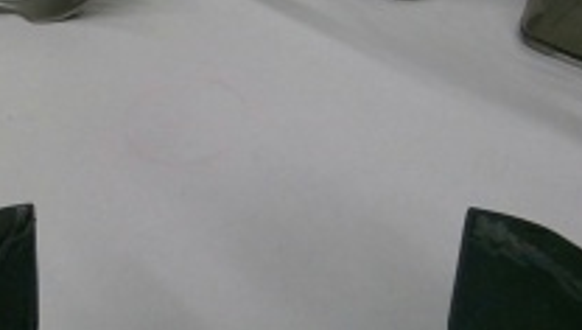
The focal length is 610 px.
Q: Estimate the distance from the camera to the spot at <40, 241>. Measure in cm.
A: about 15.8 centimetres
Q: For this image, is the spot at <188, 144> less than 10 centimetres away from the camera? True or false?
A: false
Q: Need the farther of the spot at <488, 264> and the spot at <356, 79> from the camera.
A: the spot at <356, 79>
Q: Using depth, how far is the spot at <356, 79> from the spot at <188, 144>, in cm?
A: about 5.7 centimetres
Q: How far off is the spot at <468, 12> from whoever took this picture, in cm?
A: about 22.2 centimetres
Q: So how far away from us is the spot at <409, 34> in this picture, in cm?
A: about 21.4 centimetres
